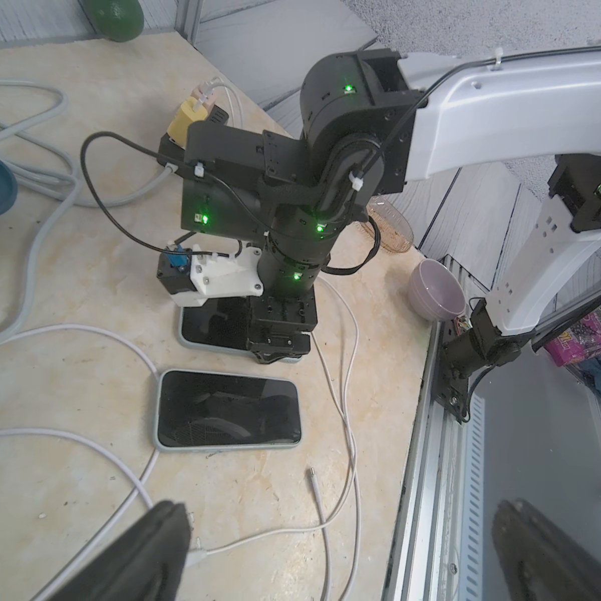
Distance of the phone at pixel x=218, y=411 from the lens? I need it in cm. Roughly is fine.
About 33 centimeters.
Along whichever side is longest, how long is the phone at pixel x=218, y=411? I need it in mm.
144 millimeters, roughly.
